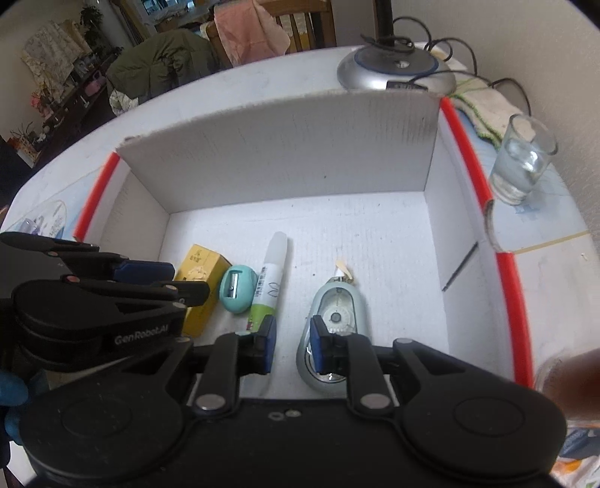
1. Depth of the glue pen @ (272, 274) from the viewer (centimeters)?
22.3 centimeters from the camera.
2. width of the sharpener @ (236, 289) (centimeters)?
I'd estimate 2.9 centimeters.
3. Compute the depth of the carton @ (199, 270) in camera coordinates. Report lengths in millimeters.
Maybe 221 millimeters.
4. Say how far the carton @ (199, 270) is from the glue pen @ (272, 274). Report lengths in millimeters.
The distance is about 61 millimeters.
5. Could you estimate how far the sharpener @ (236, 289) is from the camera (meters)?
Estimated at 0.222 meters.
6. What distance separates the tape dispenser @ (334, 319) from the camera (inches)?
That's 7.8 inches.
